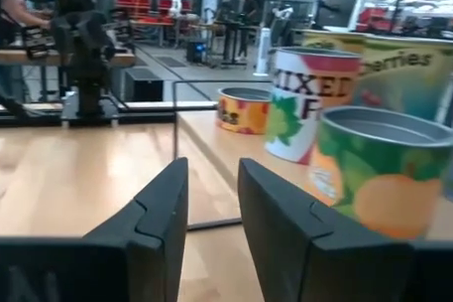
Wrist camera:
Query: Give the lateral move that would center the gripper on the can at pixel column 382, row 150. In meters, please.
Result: Around 0.077 meters to the right.
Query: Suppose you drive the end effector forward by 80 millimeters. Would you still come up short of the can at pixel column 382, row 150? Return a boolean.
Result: false
